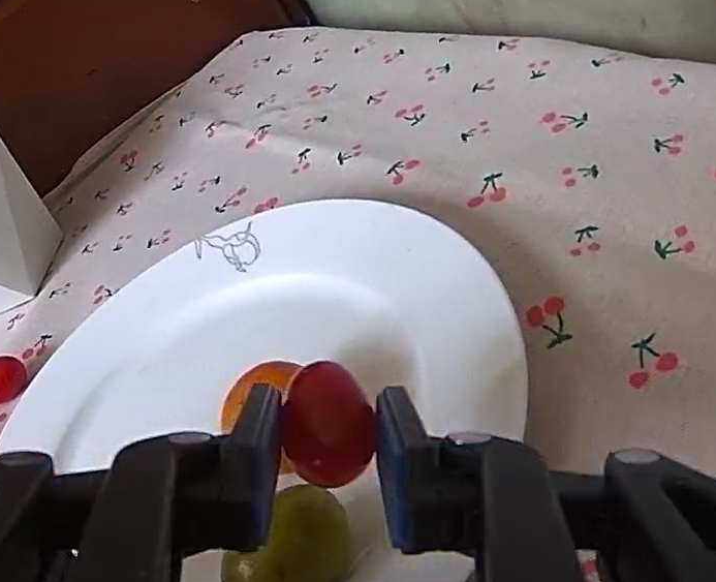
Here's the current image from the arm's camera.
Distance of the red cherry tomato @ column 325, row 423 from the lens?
0.132m
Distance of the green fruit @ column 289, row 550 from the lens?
0.176m
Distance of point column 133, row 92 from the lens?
0.479m
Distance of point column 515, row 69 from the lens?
0.318m
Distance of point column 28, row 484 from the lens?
0.083m
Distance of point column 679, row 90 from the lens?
0.258m
